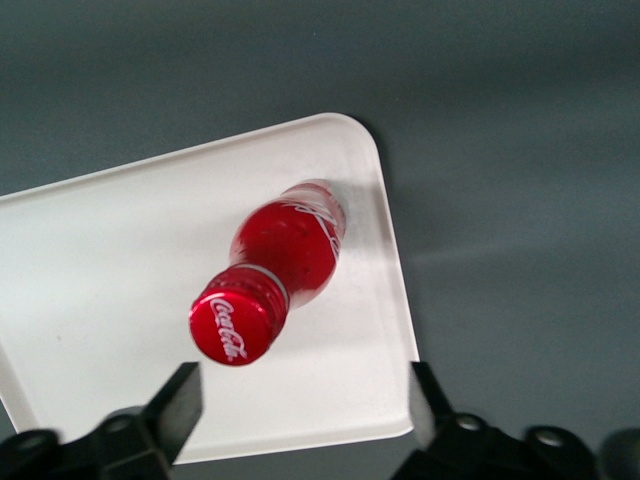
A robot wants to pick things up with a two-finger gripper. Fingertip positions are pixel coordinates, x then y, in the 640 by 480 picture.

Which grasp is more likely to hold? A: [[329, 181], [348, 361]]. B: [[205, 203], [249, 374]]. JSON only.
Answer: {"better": "B", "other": "misses"}

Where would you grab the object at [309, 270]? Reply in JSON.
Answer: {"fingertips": [[208, 237], [323, 310]]}

